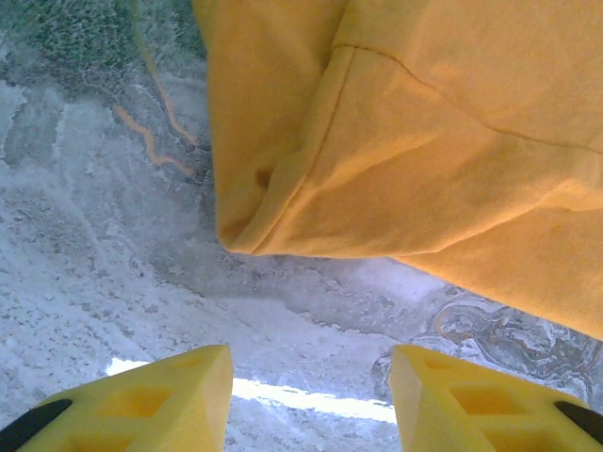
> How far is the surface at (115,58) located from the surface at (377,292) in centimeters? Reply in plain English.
The actual distance between the surface at (115,58) and the surface at (377,292) is close to 10.8 cm.
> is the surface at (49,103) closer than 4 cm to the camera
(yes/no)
No.
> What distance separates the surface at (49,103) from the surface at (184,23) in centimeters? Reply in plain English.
The surface at (49,103) and the surface at (184,23) are 4.4 cm apart.
